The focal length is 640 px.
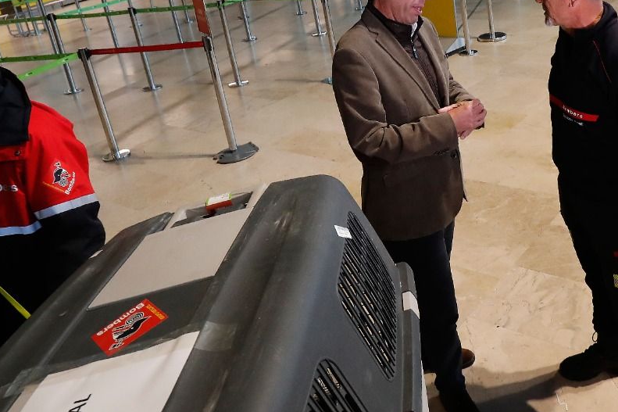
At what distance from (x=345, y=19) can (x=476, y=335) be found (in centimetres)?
961

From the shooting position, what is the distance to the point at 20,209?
2.21 metres

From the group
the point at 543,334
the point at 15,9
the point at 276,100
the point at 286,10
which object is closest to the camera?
the point at 543,334

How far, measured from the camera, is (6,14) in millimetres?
17797

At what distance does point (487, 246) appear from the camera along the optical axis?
405 centimetres

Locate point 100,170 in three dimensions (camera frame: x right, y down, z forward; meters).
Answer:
(-1.99, -0.36, 6.48)

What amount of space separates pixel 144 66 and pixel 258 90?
1734 mm

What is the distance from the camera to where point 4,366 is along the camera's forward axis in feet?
3.99

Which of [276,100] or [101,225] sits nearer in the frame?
[101,225]

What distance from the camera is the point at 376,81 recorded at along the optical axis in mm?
2334

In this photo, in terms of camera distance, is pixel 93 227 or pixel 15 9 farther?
pixel 15 9

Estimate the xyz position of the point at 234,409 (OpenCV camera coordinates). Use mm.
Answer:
(-95, 269, 898)

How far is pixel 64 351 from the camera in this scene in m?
1.20

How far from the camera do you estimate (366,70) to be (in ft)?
7.58

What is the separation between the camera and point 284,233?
51.4 inches

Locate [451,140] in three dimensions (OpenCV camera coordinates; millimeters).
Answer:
(537, -247, 2345)

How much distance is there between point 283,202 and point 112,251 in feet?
1.36

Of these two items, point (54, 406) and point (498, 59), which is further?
point (498, 59)

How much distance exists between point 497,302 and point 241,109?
4774 mm

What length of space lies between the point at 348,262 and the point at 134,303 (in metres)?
0.41

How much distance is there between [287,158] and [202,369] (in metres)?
5.06

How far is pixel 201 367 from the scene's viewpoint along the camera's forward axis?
3.31ft

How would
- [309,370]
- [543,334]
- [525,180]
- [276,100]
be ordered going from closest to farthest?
1. [309,370]
2. [543,334]
3. [525,180]
4. [276,100]
